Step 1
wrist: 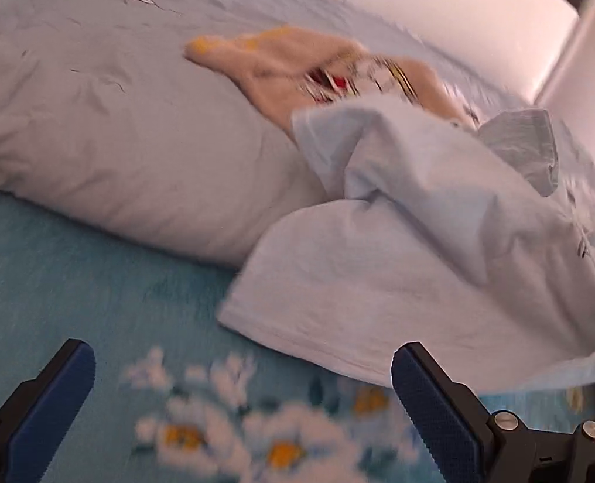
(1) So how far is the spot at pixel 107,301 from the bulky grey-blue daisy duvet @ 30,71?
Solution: 21.4 centimetres
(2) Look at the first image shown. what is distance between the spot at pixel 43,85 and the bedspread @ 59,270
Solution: 15.7 centimetres
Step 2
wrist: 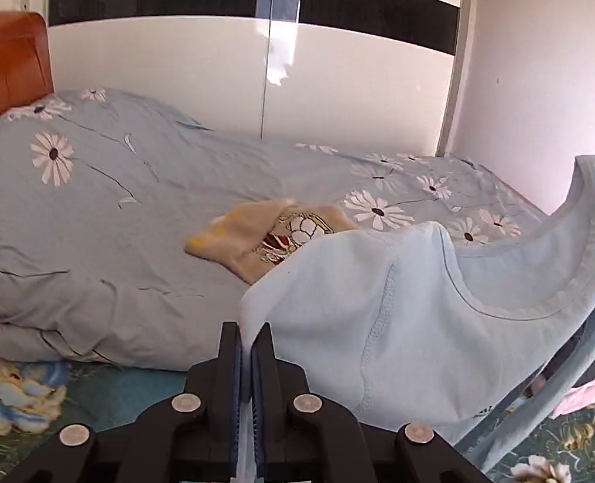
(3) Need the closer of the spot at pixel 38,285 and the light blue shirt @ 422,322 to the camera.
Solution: the light blue shirt @ 422,322
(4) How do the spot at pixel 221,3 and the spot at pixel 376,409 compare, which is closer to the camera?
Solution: the spot at pixel 376,409
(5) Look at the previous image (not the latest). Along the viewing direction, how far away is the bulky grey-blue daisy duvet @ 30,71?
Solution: 22.1 centimetres
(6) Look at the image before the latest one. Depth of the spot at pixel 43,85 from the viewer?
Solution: 22.3 centimetres
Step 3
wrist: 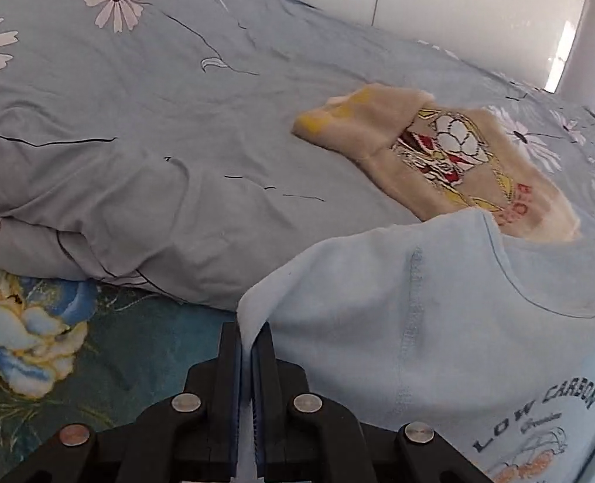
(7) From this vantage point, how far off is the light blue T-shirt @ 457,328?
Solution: 15.8 centimetres
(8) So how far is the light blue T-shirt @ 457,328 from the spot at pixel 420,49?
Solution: 108.9 centimetres
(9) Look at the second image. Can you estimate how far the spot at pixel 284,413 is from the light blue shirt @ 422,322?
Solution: 10.4 centimetres
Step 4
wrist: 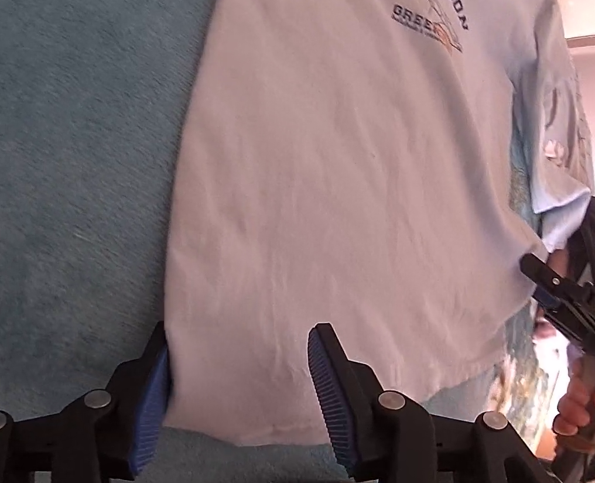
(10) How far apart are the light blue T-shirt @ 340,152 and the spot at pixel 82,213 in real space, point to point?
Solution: 12.7 centimetres
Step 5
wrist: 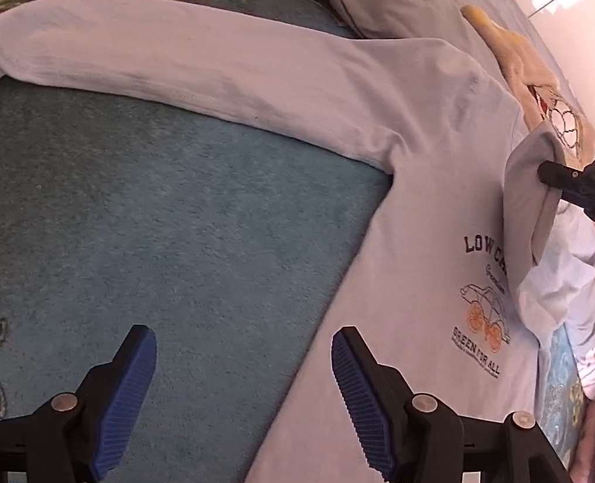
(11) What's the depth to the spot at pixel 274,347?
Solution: 18.5 centimetres
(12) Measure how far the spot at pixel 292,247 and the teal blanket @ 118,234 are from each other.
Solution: 9.5 centimetres
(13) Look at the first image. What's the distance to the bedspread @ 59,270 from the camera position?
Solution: 22.0 centimetres
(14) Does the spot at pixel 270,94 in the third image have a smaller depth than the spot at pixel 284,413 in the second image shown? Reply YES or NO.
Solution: NO
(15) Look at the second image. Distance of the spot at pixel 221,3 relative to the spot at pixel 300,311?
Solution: 165.5 centimetres
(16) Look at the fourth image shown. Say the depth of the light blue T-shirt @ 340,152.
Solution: 18.3 centimetres
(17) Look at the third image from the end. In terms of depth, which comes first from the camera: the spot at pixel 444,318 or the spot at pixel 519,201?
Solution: the spot at pixel 444,318
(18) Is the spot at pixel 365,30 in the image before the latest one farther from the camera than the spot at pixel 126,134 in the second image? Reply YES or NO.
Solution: NO
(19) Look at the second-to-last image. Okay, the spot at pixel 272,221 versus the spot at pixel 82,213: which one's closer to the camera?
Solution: the spot at pixel 82,213
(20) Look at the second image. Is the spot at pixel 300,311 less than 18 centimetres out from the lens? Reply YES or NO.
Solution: YES
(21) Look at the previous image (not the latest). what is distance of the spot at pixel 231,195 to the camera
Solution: 14.8 centimetres
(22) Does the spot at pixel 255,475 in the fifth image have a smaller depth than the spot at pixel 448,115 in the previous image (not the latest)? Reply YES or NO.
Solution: YES
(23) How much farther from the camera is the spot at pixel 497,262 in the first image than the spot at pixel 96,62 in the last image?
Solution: 5.4 centimetres
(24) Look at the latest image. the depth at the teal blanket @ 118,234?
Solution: 15.7 centimetres
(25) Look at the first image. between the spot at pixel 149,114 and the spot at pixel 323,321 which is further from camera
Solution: the spot at pixel 149,114
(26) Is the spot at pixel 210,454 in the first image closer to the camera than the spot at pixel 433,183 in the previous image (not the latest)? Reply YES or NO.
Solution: YES
